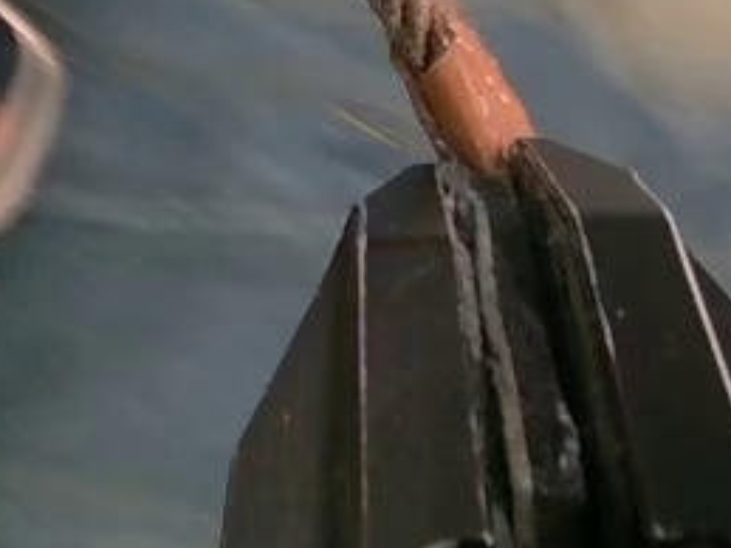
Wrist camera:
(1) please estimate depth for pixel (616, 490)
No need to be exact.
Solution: 0.06m.
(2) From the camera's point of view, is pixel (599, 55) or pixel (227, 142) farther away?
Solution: Pixel (599, 55).
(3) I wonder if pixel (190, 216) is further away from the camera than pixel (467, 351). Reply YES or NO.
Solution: YES.
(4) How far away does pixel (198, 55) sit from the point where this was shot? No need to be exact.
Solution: 0.26m.
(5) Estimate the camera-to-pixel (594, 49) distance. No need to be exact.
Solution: 0.37m.
